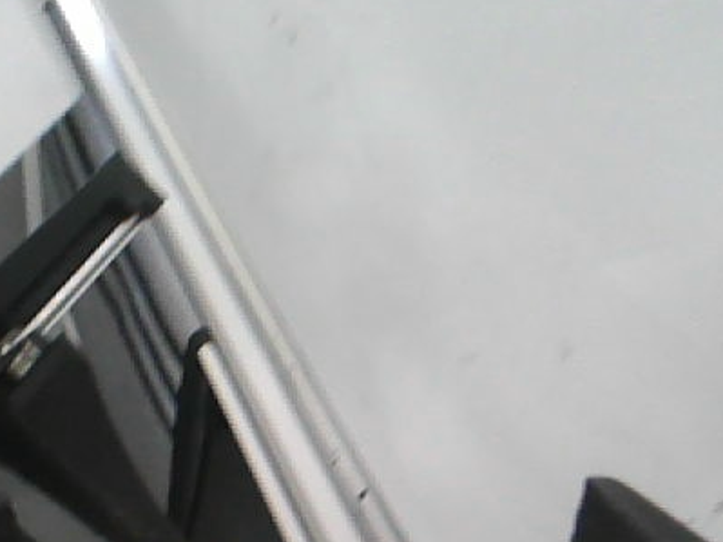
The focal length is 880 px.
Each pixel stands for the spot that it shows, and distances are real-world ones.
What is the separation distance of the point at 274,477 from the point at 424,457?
161mm

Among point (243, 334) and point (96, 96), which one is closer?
point (243, 334)

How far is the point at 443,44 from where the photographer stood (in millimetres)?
269

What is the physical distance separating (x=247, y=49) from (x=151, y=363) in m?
0.299

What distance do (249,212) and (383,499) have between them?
153 millimetres

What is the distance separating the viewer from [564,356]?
244 millimetres

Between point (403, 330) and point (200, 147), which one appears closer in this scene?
point (403, 330)

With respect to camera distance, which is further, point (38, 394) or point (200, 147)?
point (200, 147)

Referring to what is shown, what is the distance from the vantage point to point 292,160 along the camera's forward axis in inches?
14.64

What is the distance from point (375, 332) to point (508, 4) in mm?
136

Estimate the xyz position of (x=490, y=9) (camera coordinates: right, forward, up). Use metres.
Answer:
(0.035, 0.248, 0.070)

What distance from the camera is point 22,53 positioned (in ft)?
0.436

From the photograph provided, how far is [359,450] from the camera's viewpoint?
0.364m

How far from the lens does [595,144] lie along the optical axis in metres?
0.222

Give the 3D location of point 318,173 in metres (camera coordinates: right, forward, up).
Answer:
(-0.017, 0.354, 0.039)

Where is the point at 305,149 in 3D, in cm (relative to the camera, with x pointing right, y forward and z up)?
(-2.3, 36.0, 4.9)

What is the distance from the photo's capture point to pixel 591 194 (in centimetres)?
22.5

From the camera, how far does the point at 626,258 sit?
21.9 centimetres

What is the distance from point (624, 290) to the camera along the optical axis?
0.222 metres

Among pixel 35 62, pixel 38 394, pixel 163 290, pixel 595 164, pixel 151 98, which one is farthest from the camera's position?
pixel 163 290

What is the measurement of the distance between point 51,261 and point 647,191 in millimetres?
138

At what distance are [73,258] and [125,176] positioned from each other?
2.7 centimetres

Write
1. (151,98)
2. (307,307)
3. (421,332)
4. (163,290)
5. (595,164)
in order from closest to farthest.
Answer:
(595,164)
(421,332)
(307,307)
(151,98)
(163,290)
